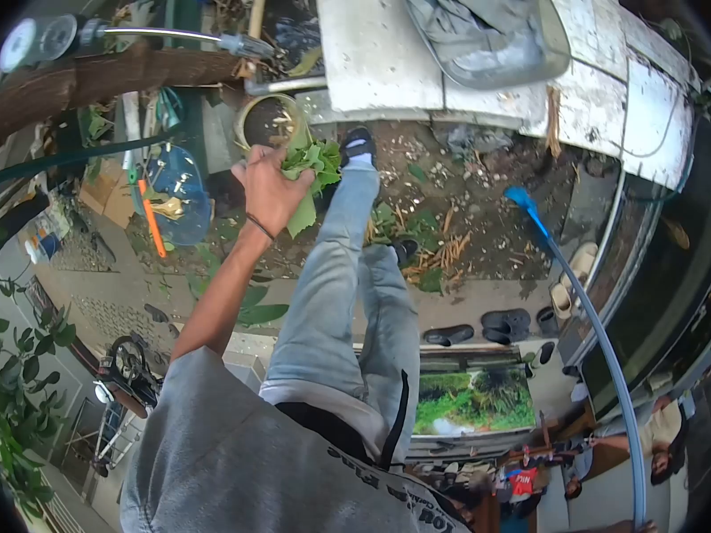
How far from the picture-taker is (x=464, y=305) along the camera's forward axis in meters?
1.304

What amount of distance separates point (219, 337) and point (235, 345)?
65.58 inches

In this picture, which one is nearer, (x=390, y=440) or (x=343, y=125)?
(x=390, y=440)

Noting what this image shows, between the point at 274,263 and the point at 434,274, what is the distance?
0.773m

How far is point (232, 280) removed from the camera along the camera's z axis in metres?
0.317

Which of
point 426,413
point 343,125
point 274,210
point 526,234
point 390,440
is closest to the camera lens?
point 274,210

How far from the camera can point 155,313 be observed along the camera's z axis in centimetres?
171.3

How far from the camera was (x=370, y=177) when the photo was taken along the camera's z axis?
2.823 ft

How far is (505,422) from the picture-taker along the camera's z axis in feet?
3.390

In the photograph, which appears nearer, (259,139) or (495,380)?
(259,139)

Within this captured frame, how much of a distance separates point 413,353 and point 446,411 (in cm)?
77.6

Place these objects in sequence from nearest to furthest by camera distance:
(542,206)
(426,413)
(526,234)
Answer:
(542,206), (526,234), (426,413)

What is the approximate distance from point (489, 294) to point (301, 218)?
114.8 centimetres

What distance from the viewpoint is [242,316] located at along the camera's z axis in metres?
0.609

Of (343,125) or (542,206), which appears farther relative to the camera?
(542,206)

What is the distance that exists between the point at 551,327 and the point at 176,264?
2.267 meters

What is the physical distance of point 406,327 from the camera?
0.692 metres

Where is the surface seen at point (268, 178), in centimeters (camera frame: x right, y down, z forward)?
(-10.6, -10.8, 31.2)

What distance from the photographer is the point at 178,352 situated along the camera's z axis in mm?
301

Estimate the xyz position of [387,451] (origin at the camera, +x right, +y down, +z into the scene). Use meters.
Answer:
(0.058, 0.328, 0.403)

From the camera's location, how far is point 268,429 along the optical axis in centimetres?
17.2

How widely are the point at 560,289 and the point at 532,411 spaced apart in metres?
0.660

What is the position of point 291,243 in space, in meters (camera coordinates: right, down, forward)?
(-0.294, -0.107, 1.229)
